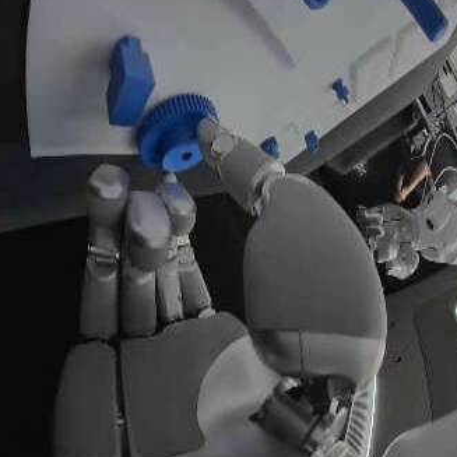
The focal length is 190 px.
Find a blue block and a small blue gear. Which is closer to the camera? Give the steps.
Blue block: pixel (130, 74), depth ~ 5.6 cm
Small blue gear: pixel (168, 136), depth ~ 11.4 cm
Depths: 5.6 < 11.4
Answer: blue block
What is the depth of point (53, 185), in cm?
12.0
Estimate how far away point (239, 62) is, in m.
0.10
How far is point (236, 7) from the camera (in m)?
0.07
